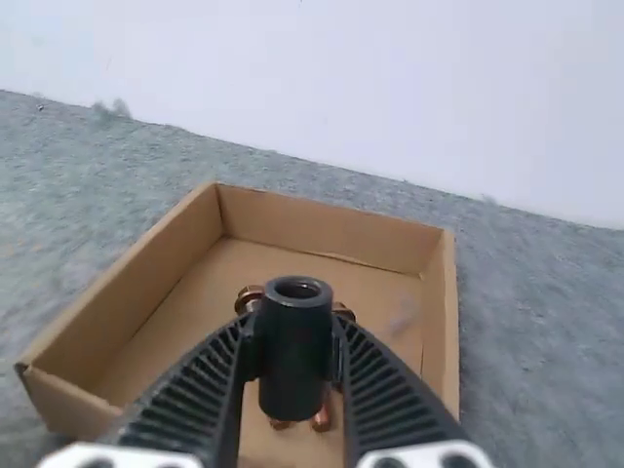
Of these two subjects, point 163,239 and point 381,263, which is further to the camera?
point 381,263

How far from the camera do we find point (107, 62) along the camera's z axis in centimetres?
43.6

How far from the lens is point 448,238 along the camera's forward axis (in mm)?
249

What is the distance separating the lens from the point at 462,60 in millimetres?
333

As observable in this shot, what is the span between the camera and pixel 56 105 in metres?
0.472

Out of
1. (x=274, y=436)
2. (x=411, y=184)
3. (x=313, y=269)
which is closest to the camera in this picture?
(x=274, y=436)

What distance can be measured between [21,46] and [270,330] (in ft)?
1.676

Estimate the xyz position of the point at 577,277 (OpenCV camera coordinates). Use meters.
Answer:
(0.176, 0.029, 0.304)

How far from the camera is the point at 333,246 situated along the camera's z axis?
28.3 cm

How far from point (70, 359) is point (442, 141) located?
30.8cm

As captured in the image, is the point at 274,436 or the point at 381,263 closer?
the point at 274,436

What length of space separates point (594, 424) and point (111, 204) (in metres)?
0.330

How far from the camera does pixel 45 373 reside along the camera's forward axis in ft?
0.509

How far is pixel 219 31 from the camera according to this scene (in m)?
0.380

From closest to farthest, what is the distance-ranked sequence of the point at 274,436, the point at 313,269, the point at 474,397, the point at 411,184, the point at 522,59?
the point at 274,436
the point at 474,397
the point at 313,269
the point at 522,59
the point at 411,184

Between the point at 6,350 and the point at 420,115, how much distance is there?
0.320 meters

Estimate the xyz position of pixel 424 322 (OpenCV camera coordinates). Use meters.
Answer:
(0.056, 0.048, 0.240)

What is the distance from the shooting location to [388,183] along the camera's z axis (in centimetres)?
39.4

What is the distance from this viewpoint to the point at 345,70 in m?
0.364

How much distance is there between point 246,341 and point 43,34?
18.91 inches

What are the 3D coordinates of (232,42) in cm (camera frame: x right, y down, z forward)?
(-7.7, -16.6, 38.2)

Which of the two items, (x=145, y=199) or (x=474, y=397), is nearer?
(x=474, y=397)

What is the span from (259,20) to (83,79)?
21.7 cm
